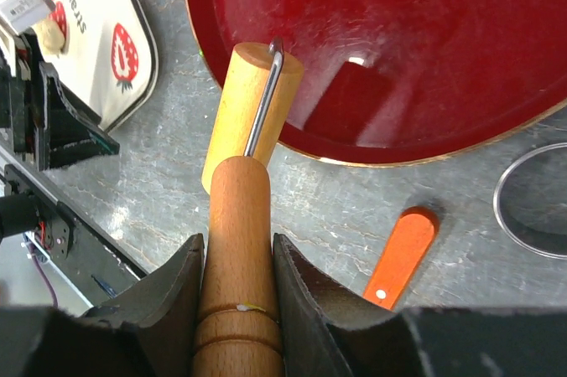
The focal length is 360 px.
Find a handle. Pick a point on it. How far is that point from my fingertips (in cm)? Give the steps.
Where the fingertips would meet: pixel (239, 241), depth ≈ 14.9 cm
Handle: pixel (415, 229), depth ≈ 23.8 cm
Ahead = object depth - fingertip depth = 23.8 - 14.9 = 8.9 cm
Right of the fingertips ≈ 11.6 cm
Down from the fingertips ≈ 0.3 cm
Total distance = sqrt(ahead^2 + right^2 + down^2) = sqrt(8.9^2 + 11.6^2 + 0.3^2) = 14.6 cm
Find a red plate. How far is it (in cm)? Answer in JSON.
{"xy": [438, 72], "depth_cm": 22.5}
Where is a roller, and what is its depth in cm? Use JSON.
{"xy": [237, 361], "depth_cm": 9.6}
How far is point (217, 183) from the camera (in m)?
0.16
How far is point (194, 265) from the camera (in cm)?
10.9
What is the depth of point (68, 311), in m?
0.60
